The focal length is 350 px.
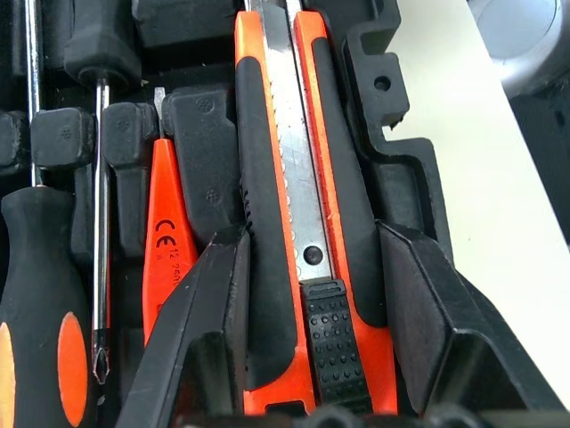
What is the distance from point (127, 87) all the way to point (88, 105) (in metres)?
0.016

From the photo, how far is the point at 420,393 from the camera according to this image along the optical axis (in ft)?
0.233

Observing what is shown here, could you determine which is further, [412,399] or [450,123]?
[450,123]

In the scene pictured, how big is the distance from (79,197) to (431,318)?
104mm

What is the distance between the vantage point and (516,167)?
12.7 centimetres

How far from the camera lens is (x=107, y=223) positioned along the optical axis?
107mm

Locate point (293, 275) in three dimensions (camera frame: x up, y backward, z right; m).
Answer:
(-0.017, -0.098, 0.002)

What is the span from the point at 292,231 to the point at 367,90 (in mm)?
47

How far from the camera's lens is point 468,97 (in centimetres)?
13.3

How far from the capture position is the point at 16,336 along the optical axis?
9.6 cm

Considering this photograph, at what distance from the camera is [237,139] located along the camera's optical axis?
0.108 m

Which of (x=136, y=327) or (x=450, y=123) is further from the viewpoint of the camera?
(x=450, y=123)

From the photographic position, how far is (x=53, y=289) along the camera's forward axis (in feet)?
0.331

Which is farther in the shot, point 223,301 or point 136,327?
point 136,327

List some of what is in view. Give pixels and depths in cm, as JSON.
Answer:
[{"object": "screwdriver", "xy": [44, 294], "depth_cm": 10.0}, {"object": "tester pen", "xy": [168, 215], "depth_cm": 10.4}, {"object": "utility knife", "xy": [308, 205], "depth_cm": 11.1}]

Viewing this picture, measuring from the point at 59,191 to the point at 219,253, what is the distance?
61mm

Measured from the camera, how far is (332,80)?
0.109 metres

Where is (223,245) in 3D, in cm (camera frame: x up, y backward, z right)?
(-0.8, -9.2, -1.6)
